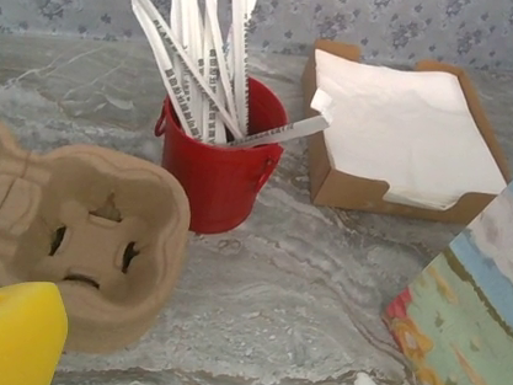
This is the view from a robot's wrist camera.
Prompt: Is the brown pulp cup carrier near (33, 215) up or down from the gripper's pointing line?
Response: down

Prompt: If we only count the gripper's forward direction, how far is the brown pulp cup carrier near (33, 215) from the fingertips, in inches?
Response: 6.3 in

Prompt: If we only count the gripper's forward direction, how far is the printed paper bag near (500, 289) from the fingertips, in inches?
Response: 6.5 in

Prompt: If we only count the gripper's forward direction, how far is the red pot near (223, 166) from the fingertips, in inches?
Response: 9.9 in

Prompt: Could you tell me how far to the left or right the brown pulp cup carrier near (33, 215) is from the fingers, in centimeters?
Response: 15.7 cm left

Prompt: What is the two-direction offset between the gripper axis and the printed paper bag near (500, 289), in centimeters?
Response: 12.7 cm right, 15.3 cm down

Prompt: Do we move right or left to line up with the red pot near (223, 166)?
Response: left

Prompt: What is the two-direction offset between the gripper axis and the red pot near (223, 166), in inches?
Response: 2.4 in left, 4.4 in down

